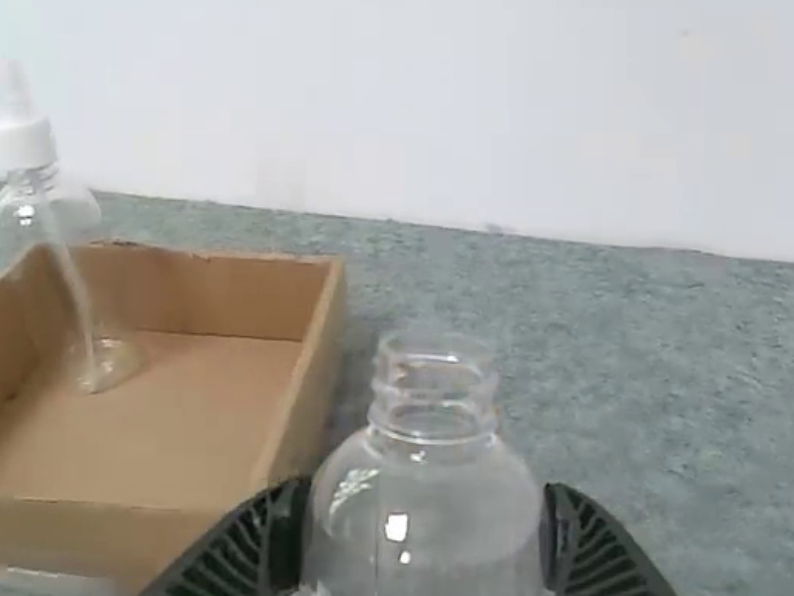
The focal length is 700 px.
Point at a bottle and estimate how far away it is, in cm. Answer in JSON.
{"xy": [423, 581], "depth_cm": 11.1}
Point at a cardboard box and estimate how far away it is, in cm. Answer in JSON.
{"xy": [30, 468], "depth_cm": 29.2}
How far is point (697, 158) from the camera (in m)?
0.415
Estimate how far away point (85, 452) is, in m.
0.299
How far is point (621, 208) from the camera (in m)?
0.441
